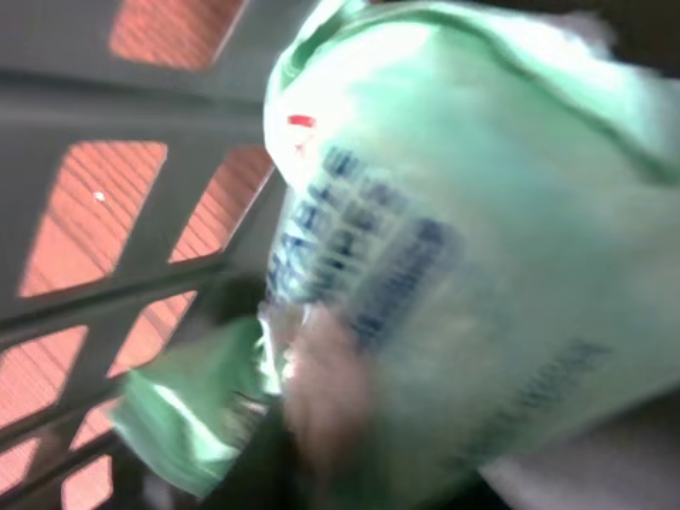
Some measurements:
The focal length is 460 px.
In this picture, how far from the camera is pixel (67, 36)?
Pixel (67, 36) sits about 1.3 in away.
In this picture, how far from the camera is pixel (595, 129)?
Pixel (595, 129) sits about 2.3 in away.
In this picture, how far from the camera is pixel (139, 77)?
Pixel (139, 77) sits about 1.7 in away.
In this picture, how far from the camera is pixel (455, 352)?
Pixel (455, 352) sits about 2.4 in away.
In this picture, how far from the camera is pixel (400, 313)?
Pixel (400, 313) sits about 2.4 in away.
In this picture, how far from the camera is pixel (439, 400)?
Pixel (439, 400) sits about 2.4 in away.
